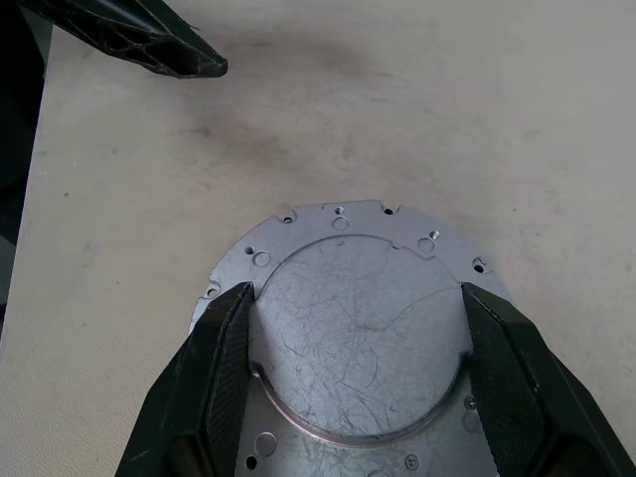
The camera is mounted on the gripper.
est. distance the raised round disc at pixel [363, 338] to the spot at pixel [489, 275] ... 4.1 centimeters.
est. distance the spot at pixel [251, 262] to the spot at pixel [235, 454] ... 4.9 centimeters.
est. distance the spot at pixel [257, 231] to the spot at pixel [333, 69] ... 12.8 centimeters.
est. distance the spot at pixel [336, 126] to the spot at pixel [385, 110] ... 2.6 centimeters.
distance camera to the raised round disc at pixel [363, 338] ... 9.6 centimeters.
closer to viewer the spot at pixel [251, 262] vs the spot at pixel [235, 454] ... The spot at pixel [235, 454].
depth to the spot at pixel [333, 69] ... 20.8 centimeters.
the spot at pixel [336, 126] distance from lens ... 18.7 centimeters.
